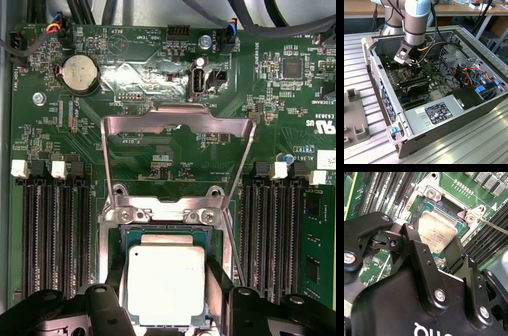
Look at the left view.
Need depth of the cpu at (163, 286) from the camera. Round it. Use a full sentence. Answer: Relative to the camera, the cpu at (163, 286) sits at a depth of 15 centimeters.
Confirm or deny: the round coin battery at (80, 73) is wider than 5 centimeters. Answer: no
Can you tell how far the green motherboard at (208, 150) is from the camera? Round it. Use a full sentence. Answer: The camera depth at the green motherboard at (208, 150) is 16 centimeters.
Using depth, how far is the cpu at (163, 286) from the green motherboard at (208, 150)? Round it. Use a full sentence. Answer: distance from the cpu at (163, 286) to the green motherboard at (208, 150) is roughly 8 centimeters
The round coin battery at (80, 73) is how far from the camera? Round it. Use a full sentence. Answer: In camera coordinates, the round coin battery at (80, 73) has a depth of 16 centimeters.
